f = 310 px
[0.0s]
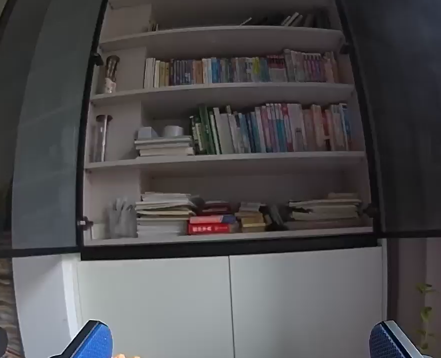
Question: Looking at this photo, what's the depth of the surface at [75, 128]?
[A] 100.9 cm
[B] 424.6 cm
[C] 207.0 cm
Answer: [A]

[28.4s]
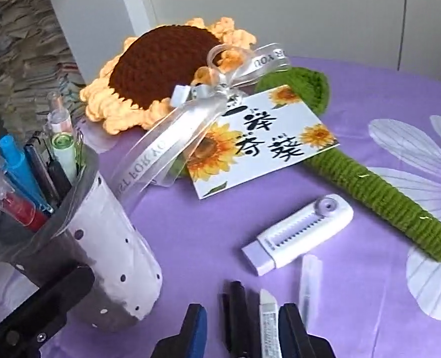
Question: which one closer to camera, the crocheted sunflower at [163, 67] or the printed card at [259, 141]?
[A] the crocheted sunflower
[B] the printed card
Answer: [B]

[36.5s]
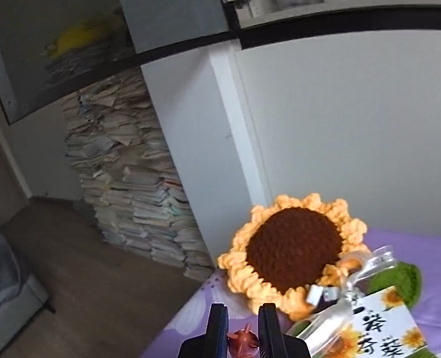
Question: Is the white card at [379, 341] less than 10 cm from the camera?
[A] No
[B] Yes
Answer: [A]

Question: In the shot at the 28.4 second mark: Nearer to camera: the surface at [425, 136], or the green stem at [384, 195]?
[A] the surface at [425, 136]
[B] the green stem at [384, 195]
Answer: [B]

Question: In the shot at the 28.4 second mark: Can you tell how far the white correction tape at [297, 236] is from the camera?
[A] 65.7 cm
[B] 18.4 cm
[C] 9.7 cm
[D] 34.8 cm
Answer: [B]

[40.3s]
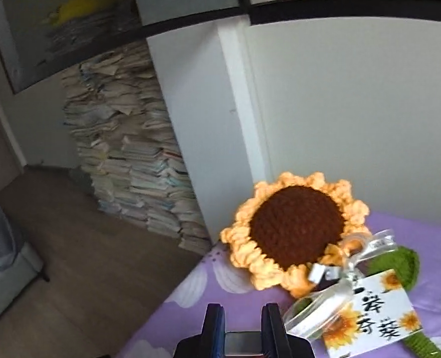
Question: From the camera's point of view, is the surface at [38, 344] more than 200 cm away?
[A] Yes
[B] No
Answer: [B]

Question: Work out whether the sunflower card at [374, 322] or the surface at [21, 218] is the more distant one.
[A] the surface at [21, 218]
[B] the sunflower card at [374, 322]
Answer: [A]

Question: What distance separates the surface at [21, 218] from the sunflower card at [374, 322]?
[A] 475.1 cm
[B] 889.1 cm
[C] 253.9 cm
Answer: [C]

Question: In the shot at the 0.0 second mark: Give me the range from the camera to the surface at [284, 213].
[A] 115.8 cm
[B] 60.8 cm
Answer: [A]

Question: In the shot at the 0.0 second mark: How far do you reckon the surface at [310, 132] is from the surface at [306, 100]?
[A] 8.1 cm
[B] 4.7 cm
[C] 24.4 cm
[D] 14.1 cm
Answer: [D]

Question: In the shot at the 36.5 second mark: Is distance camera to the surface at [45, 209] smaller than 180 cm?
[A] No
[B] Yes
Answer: [A]

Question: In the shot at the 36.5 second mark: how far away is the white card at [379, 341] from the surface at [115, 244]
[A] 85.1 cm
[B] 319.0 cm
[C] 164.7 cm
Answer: [C]

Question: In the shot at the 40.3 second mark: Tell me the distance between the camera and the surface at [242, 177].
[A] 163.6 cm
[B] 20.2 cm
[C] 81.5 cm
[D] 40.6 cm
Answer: [C]

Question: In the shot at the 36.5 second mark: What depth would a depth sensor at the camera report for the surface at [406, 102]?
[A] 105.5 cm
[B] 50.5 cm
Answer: [B]

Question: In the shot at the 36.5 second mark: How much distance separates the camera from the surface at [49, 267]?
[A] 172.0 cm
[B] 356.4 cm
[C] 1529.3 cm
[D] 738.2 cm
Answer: [A]

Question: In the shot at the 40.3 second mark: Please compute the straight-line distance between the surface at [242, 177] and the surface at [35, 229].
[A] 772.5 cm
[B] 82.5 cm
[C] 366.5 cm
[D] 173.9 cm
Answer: [D]

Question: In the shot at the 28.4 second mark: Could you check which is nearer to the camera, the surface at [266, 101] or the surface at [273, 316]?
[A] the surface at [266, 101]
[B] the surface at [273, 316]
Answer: [B]

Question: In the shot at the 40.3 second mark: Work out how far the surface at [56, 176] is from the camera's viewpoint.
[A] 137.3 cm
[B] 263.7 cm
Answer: [B]

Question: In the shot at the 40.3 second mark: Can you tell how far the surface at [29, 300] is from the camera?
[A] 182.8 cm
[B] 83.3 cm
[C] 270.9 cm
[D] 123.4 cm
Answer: [D]

